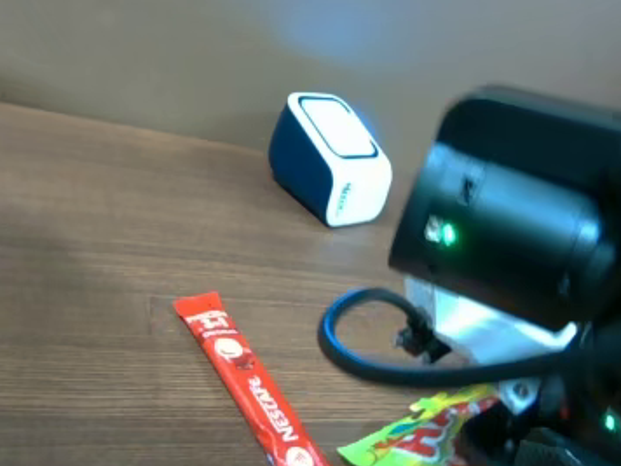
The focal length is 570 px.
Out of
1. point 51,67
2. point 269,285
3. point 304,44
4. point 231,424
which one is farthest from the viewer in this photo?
point 304,44

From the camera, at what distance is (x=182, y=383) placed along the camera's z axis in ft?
1.050

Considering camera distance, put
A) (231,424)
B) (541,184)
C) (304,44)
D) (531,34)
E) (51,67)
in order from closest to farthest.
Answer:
(541,184) → (231,424) → (51,67) → (304,44) → (531,34)

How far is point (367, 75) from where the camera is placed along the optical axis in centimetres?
65.3

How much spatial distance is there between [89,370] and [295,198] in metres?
0.320

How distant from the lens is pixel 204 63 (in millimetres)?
585

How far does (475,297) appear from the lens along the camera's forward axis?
0.609 feet

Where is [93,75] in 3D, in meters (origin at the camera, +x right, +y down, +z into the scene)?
(-0.218, -0.158, 0.552)

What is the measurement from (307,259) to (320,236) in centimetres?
4.7

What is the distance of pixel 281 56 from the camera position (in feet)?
1.997

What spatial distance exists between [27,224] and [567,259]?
1.163ft

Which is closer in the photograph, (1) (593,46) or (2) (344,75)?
(2) (344,75)

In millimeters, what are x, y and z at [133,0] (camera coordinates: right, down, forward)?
(-168, -220, 528)

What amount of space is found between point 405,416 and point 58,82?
44.7 centimetres

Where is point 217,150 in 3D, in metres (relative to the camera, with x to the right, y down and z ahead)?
(-0.103, -0.089, 0.616)

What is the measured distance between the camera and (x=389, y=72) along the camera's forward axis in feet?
2.166

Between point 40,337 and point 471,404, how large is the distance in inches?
10.25

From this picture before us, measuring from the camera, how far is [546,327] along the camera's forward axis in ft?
0.591

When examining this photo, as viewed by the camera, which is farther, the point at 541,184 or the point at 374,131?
the point at 374,131

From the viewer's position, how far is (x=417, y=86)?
0.682 meters

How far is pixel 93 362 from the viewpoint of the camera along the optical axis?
307mm

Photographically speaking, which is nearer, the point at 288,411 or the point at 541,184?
the point at 541,184

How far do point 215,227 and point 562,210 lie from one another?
0.346 m
